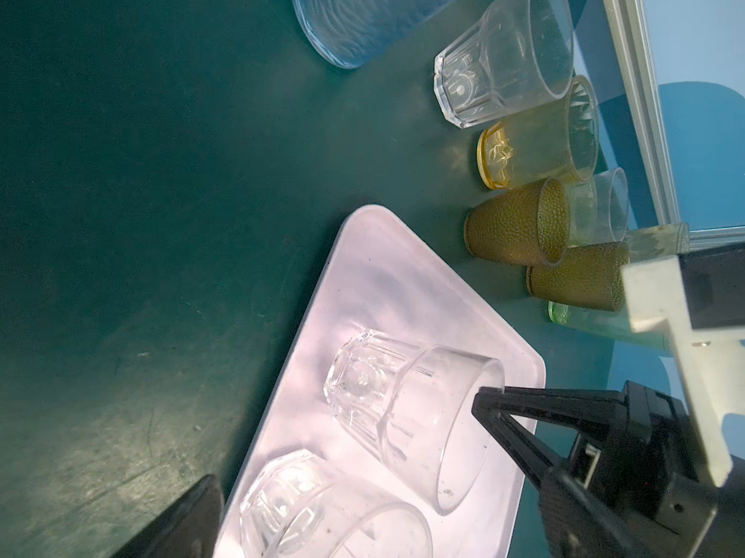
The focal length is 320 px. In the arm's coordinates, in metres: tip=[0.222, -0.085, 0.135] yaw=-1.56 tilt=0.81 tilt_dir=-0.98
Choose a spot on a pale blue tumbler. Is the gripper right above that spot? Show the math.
Pale blue tumbler: pixel (353, 25)
Going straight down, the gripper lands at: (238, 386)
Offset right in the image ≈ 0.055 m
Offset up in the image ≈ 0.193 m
Image right, in the arm's axes = (cos(yaw), sin(yaw)) = (cos(-1.56), sin(-1.56)) = (0.011, -1.000)
Image up, in the arm's axes = (-sin(yaw), cos(yaw)) = (1.000, 0.011)
Move = offset right * image right + offset up * image up = 0.055 * (0.011, -1.000) + 0.193 * (1.000, 0.011) = (0.194, -0.053) m
Goal = tip + move = (0.222, -0.085) + (0.194, -0.053) = (0.416, -0.138) m
Length of the move = sqrt(0.194^2 + (-0.053)^2) = 0.201 m
Lined up (within 0.02 m)? 0.201 >= 0.02, so no
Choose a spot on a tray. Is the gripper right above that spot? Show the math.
Tray: pixel (387, 286)
Going straight down, the gripper lands at: (238, 386)
Offset right in the image ≈ 0.116 m
Offset up in the image ≈ 0.053 m
Image right, in the arm's axes = (cos(yaw), sin(yaw)) = (cos(-1.56), sin(-1.56)) = (0.011, -1.000)
Image up, in the arm's axes = (-sin(yaw), cos(yaw)) = (1.000, 0.011)
Move = offset right * image right + offset up * image up = 0.116 * (0.011, -1.000) + 0.053 * (1.000, 0.011) = (0.054, -0.115) m
Goal = tip + move = (0.222, -0.085) + (0.054, -0.115) = (0.276, -0.200) m
Length of the move = sqrt(0.054^2 + (-0.115)^2) = 0.127 m
Lined up (within 0.02 m)? 0.127 >= 0.02, so no
